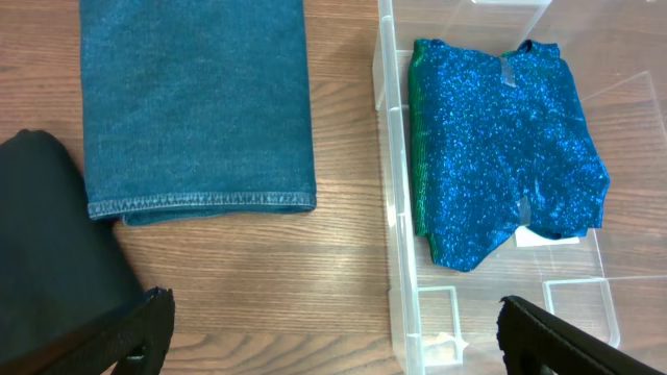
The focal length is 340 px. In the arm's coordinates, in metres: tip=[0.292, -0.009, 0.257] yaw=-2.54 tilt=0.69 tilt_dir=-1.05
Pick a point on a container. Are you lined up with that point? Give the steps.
Container: at (594, 280)
Spot straight below the gripper: (315, 279)
Gap right in the picture ≈ 0.311 m
Gap up in the picture ≈ 0.001 m
Picture right, in the arm's axes = (cos(yaw), sin(yaw)) = (cos(-2.54), sin(-2.54)) = (-0.824, -0.566)
Picture up, in the arm's axes = (-sin(yaw), cos(yaw)) = (0.566, -0.824)
Move = gap right × picture right + gap up × picture up = 0.311 × (-0.824, -0.566) + 0.001 × (0.566, -0.824) = (-0.256, -0.177) m
Goal = tip + move = (0.292, -0.009) + (-0.256, -0.177) = (0.036, -0.186) m
Length of the move = √((-0.256)² + (-0.177)²) = 0.311 m
Lined up (within 0.02 m)? 0.311 ≥ 0.02, so no
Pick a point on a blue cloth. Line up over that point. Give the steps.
Blue cloth: at (198, 135)
Spot straight below the gripper: (315, 279)
Gap right in the picture ≈ -0.116 m
Gap up in the picture ≈ 0.133 m
Picture right, in the arm's axes = (cos(yaw), sin(yaw)) = (cos(-2.54), sin(-2.54)) = (-0.824, -0.566)
Picture up, in the arm's axes = (-sin(yaw), cos(yaw)) = (0.566, -0.824)
Move = gap right × picture right + gap up × picture up = -0.116 × (-0.824, -0.566) + 0.133 × (0.566, -0.824) = (0.171, -0.044) m
Goal = tip + move = (0.292, -0.009) + (0.171, -0.044) = (0.463, -0.053) m
Length of the move = √(0.171² + (-0.044)²) = 0.177 m
Lined up before the move (within 0.02 m)? 0.177 ≥ 0.02, so no
